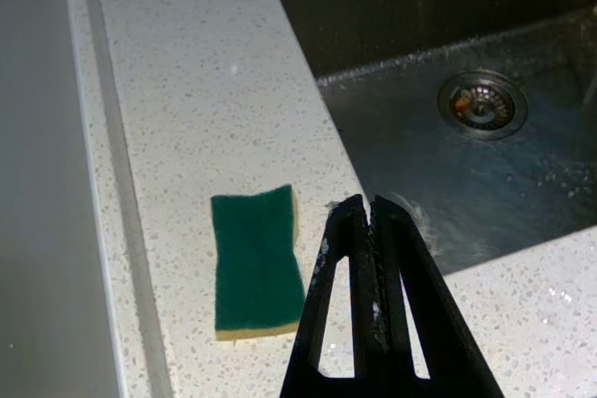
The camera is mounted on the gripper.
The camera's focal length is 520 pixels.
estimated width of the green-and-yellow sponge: 5.3 cm
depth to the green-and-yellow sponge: 33.8 cm
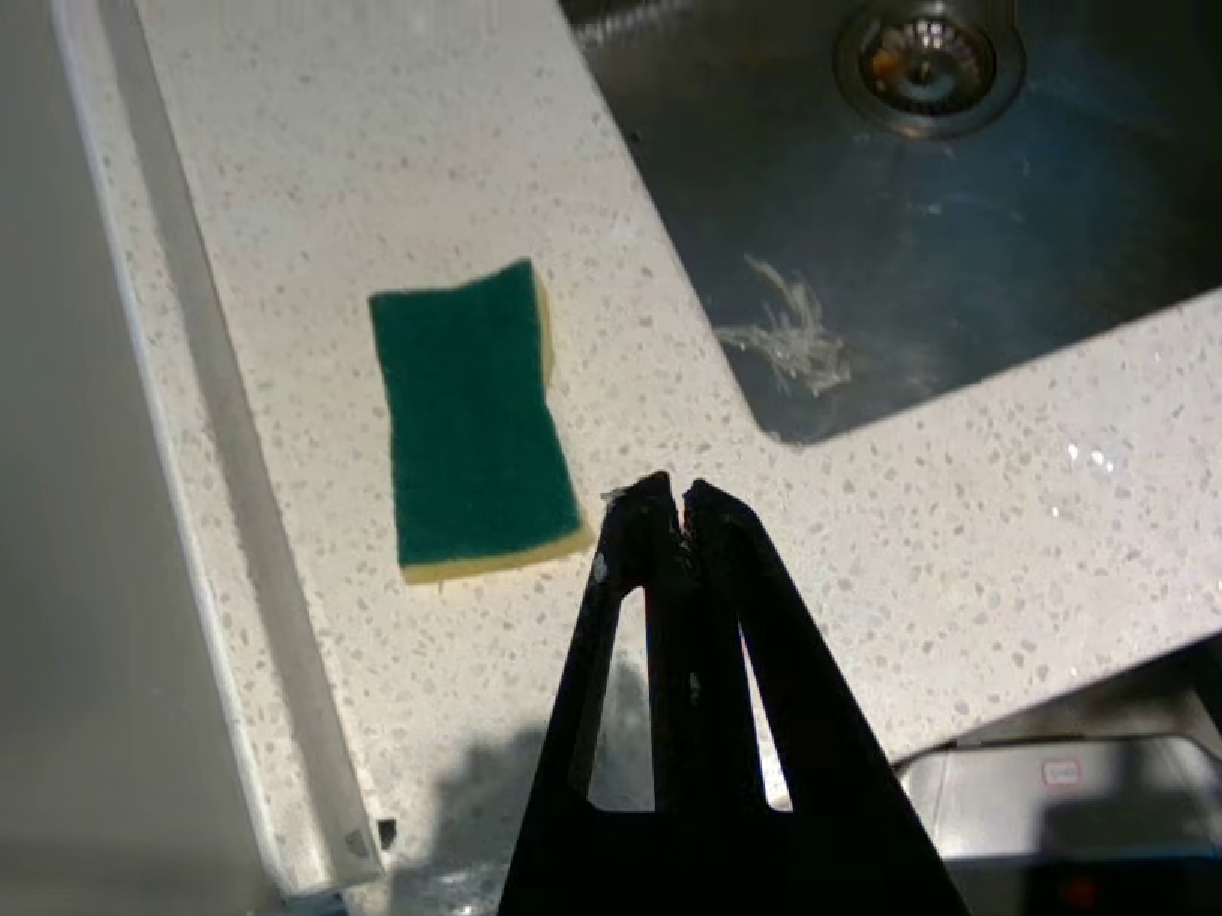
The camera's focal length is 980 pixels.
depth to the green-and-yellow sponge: 30.9 cm
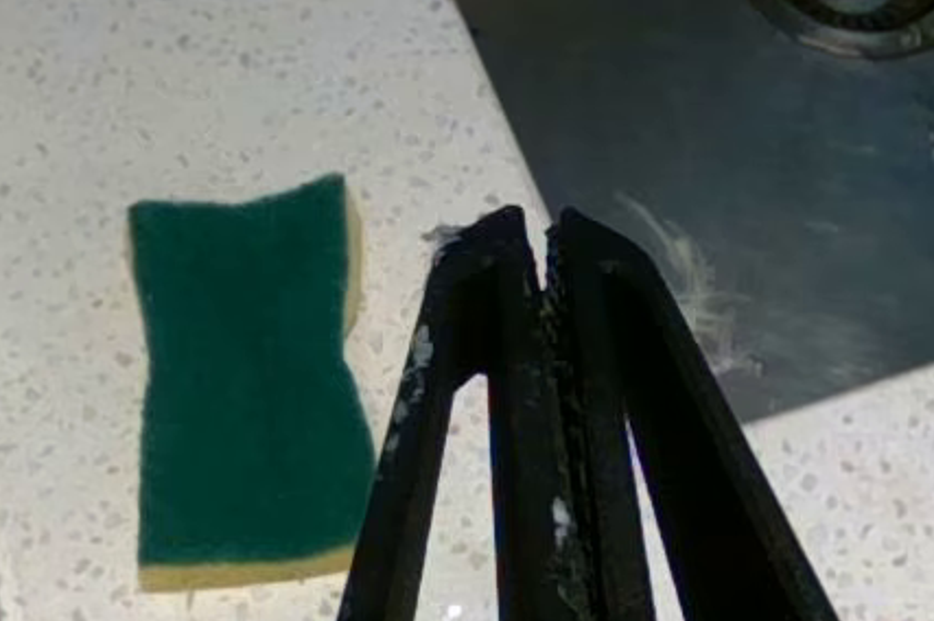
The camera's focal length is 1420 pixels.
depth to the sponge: 34.0 cm
